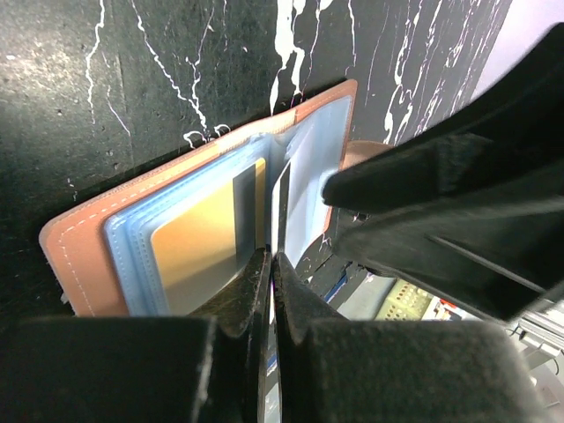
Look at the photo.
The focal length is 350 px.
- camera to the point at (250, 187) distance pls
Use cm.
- about 13.7 centimeters
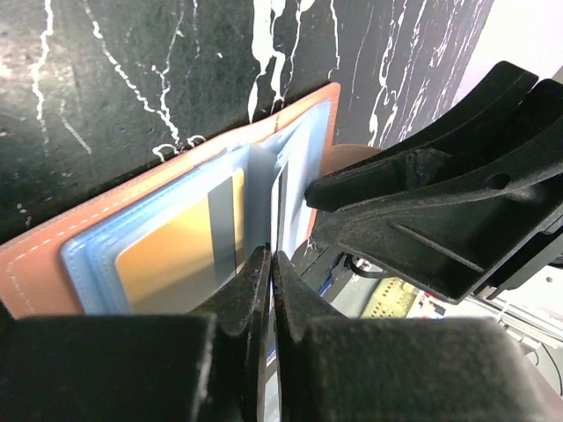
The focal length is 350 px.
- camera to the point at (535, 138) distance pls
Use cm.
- about 13.7 centimeters
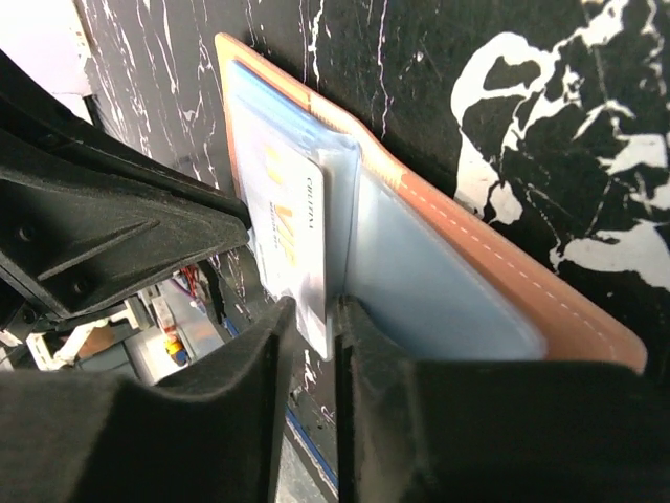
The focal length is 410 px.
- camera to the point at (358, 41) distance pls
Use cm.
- about 10.0 centimeters
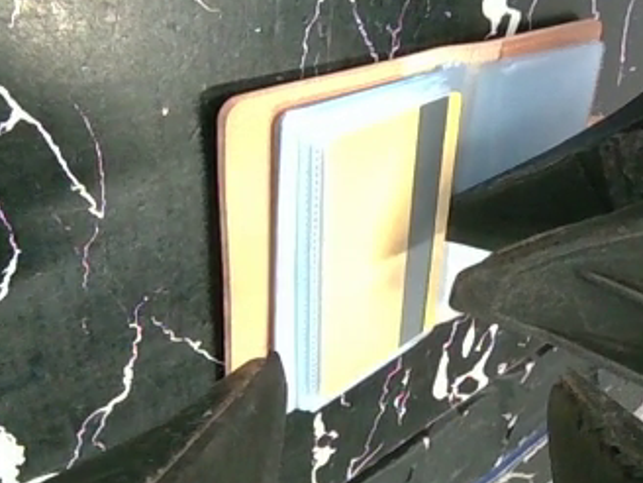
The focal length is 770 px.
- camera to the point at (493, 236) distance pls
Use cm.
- about 24.7 centimeters
